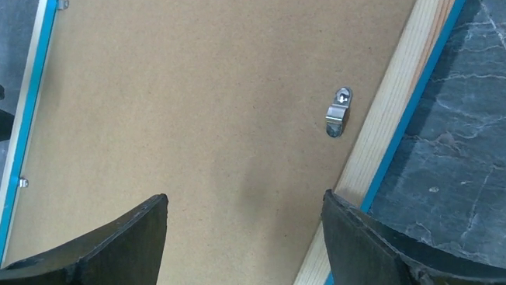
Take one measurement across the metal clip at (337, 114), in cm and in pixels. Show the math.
Physical span ≈ 2.4 cm
Edge pixels: (330, 136), (346, 87)
Span in pixels = √((346 − 330)² + (136 − 87)²) = 52 px
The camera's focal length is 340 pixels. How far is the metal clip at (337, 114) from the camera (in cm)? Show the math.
Depth = focal length × physical span ÷ span in pixels = 340 × 2.4 ÷ 52 = 15.7 cm
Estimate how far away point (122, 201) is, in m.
0.244
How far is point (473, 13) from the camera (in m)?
0.139
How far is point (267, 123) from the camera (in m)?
0.179
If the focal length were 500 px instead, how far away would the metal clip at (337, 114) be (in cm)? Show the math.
Depth = focal length × physical span ÷ span in pixels = 500 × 2.4 ÷ 52 = 23.1 cm
